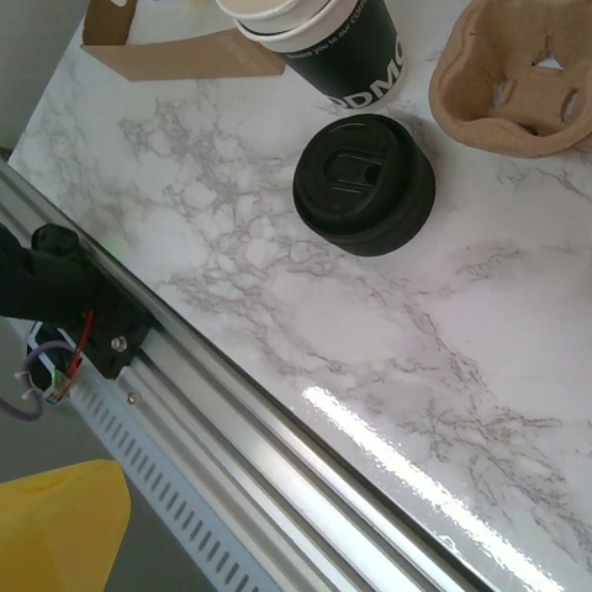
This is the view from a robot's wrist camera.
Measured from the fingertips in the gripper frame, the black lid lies 0.1 inches to the left, 0.6 inches up and 9.3 inches forward.
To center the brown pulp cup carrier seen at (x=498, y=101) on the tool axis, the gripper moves 3.4 inches to the right and 2.3 inches up.
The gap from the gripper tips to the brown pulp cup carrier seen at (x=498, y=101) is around 11.6 inches.
